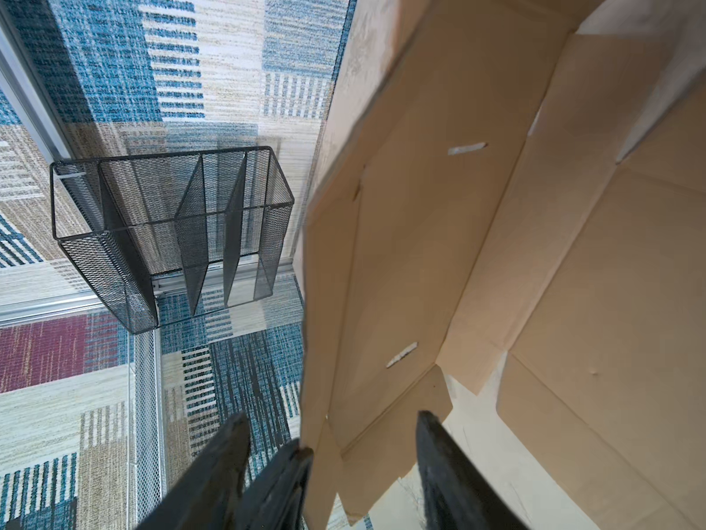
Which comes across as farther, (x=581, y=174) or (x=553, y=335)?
(x=553, y=335)

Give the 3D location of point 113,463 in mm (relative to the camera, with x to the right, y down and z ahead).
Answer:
(-468, 362, 548)

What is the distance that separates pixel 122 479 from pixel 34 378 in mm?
273

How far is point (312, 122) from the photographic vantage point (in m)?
0.524

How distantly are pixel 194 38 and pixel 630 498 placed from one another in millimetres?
577

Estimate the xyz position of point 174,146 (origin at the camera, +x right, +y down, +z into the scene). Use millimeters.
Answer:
(-296, -183, 467)

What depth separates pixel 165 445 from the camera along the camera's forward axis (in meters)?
0.568

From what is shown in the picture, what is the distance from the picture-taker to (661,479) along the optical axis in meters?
0.183

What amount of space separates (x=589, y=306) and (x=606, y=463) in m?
0.096

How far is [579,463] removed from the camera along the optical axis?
0.222 m

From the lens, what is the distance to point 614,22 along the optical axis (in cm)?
16.8

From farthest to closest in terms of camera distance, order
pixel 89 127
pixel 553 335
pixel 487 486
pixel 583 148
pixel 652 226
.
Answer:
pixel 89 127 > pixel 553 335 > pixel 583 148 > pixel 652 226 > pixel 487 486

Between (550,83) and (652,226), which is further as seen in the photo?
(550,83)

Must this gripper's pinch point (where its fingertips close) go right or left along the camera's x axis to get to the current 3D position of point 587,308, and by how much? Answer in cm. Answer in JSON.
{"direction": "right", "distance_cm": 15.6}

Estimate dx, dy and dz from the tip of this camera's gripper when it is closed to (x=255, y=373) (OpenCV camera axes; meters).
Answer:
(-0.231, 0.197, 0.617)

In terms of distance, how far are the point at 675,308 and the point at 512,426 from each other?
0.486 ft

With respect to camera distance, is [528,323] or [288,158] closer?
[528,323]

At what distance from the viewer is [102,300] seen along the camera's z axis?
437 mm

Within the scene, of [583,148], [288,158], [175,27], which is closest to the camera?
[583,148]

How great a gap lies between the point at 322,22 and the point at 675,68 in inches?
15.41

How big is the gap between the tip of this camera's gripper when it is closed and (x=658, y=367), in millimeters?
192

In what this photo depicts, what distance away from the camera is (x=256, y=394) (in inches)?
27.12

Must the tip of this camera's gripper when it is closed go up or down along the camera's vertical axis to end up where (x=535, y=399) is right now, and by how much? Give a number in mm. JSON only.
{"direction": "down", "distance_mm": 47}

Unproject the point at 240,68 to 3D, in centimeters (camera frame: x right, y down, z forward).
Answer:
(-16.3, -26.5, 41.4)

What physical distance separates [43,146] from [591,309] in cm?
58.3

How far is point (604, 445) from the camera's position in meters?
0.206

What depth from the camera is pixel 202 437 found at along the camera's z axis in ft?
2.023
